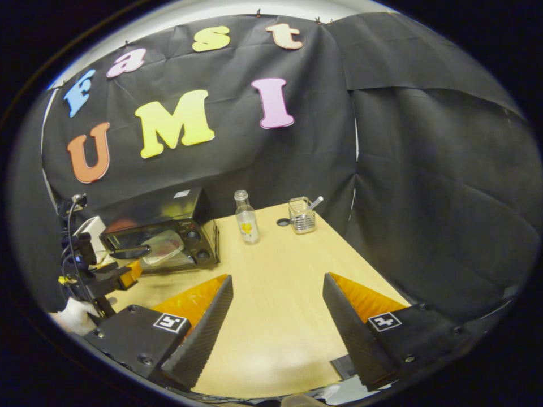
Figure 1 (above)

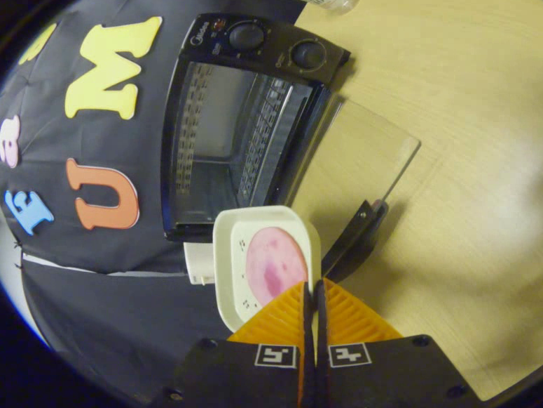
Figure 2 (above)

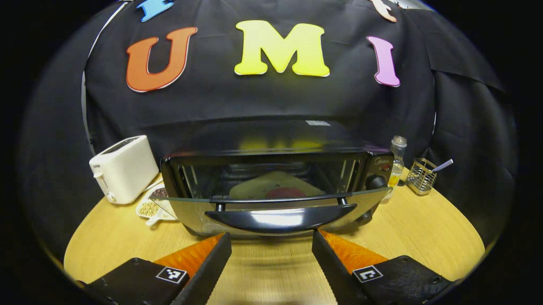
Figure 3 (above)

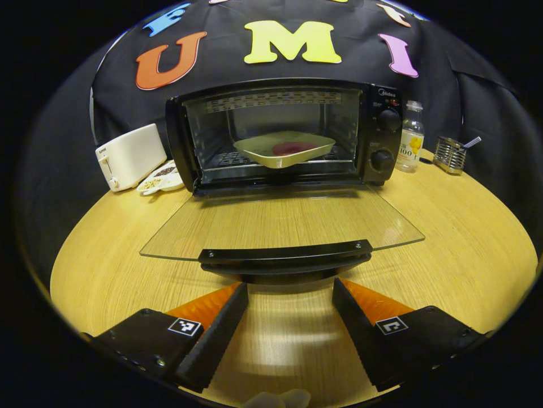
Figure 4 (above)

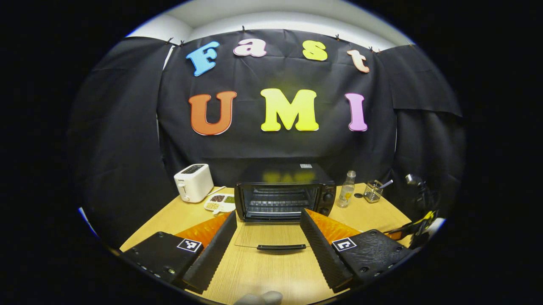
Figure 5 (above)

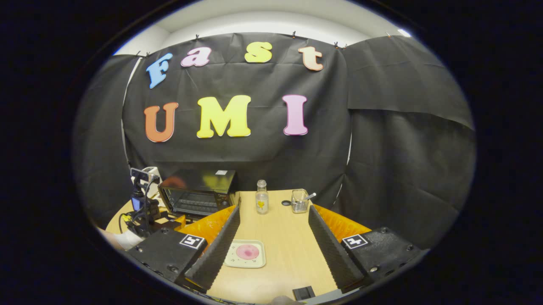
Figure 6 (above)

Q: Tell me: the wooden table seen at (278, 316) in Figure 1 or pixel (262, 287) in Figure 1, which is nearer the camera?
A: the wooden table seen at (278, 316) in Figure 1
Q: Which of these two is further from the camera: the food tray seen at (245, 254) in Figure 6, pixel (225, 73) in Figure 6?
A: pixel (225, 73) in Figure 6
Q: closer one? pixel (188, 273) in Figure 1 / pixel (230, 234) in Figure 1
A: pixel (188, 273) in Figure 1
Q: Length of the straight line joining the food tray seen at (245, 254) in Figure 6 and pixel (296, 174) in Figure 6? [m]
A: about 0.667 m
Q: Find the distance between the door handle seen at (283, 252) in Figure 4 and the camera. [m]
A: about 0.127 m
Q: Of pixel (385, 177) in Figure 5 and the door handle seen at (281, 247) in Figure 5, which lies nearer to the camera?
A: the door handle seen at (281, 247) in Figure 5
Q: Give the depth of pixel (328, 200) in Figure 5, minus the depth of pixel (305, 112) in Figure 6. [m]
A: -0.413 m
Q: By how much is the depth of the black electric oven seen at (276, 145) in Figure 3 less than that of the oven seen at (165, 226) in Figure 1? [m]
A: 0.166 m
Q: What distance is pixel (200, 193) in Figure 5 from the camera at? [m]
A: about 0.582 m
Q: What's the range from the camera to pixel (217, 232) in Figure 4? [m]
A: about 0.232 m
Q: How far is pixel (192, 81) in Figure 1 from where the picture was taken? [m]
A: about 0.575 m
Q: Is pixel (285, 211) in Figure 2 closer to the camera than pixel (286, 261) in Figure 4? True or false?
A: false
